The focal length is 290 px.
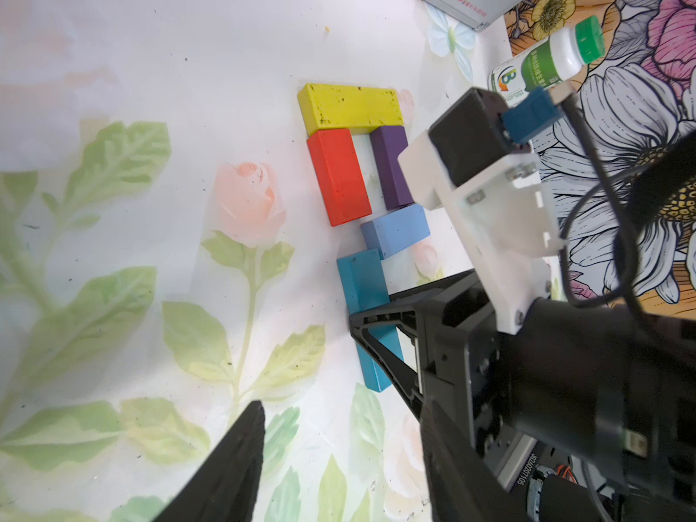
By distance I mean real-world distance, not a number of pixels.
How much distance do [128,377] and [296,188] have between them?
0.132 m

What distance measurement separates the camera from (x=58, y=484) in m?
0.120

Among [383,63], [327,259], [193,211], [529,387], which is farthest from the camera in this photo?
[383,63]

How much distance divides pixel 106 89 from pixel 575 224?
61.6cm

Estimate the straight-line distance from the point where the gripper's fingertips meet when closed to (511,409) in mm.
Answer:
79

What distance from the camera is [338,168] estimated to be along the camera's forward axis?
0.653 feet

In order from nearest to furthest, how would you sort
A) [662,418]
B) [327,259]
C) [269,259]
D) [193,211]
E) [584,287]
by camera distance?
[662,418] → [193,211] → [269,259] → [327,259] → [584,287]

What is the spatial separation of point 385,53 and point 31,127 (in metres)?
0.253

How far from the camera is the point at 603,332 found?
113mm

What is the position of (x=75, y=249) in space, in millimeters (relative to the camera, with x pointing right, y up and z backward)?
(-121, 5, -129)

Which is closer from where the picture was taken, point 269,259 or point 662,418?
point 662,418

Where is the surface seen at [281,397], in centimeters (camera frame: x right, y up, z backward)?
(-4.1, -7.7, -17.8)

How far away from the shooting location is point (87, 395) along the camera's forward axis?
0.417ft

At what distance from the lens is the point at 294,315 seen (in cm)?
18.7

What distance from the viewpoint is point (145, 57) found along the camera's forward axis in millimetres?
151

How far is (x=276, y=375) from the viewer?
177mm

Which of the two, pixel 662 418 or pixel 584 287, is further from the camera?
pixel 584 287

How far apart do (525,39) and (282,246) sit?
0.554 meters

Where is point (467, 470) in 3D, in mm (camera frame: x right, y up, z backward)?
(28, -46, -70)

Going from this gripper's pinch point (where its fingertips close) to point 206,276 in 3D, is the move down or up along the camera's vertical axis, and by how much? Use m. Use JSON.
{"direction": "up", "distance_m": 0.040}

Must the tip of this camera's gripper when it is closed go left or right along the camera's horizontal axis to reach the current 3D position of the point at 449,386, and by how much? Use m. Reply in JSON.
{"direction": "right", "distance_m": 0.043}

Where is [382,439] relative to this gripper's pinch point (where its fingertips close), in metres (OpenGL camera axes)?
(0.026, -0.076, -0.124)

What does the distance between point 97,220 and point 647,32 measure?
0.624 meters

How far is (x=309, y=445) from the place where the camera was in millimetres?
187

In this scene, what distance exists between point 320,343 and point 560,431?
130 mm

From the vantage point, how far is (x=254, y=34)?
0.189m

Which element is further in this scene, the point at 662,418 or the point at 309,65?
the point at 309,65
